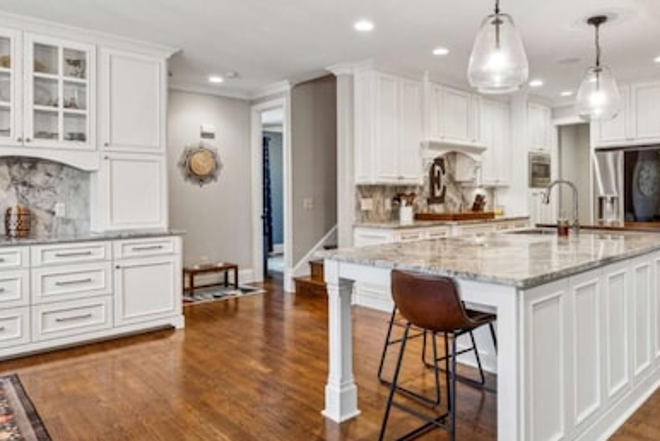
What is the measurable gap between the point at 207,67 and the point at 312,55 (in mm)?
1266

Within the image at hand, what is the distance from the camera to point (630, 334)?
8.43 feet

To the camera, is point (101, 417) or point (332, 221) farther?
point (332, 221)

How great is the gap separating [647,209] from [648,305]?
335cm

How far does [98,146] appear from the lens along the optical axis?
443 cm

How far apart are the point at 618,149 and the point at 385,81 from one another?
10.1 ft

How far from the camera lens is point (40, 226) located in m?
4.59

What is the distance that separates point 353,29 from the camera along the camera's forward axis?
412 cm

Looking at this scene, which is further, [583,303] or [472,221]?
[472,221]

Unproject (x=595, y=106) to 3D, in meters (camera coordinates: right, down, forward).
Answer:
(1.93, -0.82, 3.37)

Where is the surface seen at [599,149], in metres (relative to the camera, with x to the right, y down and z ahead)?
(3.46, -0.91, 5.97)

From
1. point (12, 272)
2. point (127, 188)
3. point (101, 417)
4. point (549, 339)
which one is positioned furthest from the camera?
point (127, 188)

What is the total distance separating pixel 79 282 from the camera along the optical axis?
13.7ft

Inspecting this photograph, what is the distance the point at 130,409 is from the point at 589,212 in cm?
699

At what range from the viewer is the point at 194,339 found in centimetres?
429

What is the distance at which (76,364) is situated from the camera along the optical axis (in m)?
3.76

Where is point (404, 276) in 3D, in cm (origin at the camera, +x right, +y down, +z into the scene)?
(33, 24, 211)

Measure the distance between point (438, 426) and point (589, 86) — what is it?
261 cm

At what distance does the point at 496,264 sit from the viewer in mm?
2150

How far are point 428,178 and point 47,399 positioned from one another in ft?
14.5

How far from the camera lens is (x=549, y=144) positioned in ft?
23.5

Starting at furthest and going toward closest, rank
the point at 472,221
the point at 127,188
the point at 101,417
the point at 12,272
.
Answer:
1. the point at 472,221
2. the point at 127,188
3. the point at 12,272
4. the point at 101,417

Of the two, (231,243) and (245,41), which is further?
(231,243)
